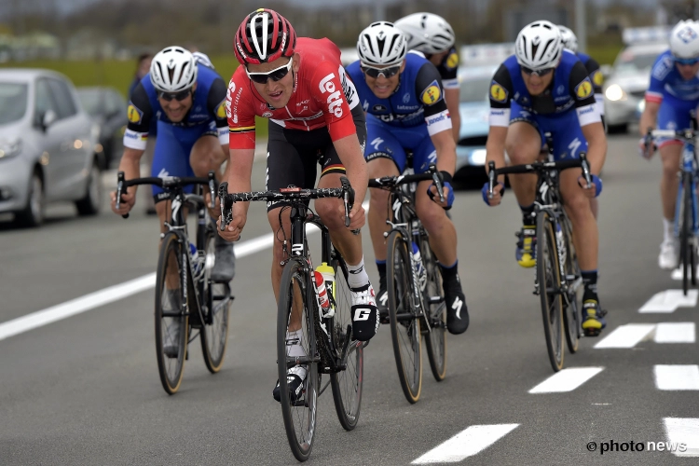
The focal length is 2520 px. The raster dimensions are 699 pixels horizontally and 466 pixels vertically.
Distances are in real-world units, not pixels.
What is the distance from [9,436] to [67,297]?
31.8ft

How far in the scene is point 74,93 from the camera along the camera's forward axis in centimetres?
3700

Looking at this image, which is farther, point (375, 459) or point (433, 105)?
point (433, 105)

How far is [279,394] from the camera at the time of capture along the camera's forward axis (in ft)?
38.2

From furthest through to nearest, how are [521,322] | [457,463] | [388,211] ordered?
[521,322] → [388,211] → [457,463]

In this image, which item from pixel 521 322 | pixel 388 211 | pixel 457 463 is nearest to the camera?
pixel 457 463

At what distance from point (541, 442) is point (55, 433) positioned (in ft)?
9.29

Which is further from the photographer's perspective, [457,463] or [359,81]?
[359,81]

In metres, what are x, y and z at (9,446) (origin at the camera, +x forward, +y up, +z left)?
(12.63, -1.07, 1.70)

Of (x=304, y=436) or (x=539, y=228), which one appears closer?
(x=304, y=436)

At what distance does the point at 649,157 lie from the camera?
67.8 feet

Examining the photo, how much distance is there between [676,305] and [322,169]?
23.4 ft

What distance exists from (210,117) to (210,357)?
1.60 m

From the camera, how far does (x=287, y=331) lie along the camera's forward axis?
38.0 feet

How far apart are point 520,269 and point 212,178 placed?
8.98 metres

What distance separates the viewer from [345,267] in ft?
42.1

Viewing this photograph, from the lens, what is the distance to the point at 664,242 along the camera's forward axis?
22.0 meters

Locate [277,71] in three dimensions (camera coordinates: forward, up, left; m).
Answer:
(11.34, 0.73, 0.32)

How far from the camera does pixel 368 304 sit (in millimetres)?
12820

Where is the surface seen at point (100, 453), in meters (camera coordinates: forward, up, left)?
(12.20, -1.07, 1.21)

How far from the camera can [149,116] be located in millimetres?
16359

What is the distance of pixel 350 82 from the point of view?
12687mm

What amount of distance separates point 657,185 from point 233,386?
24.6 meters
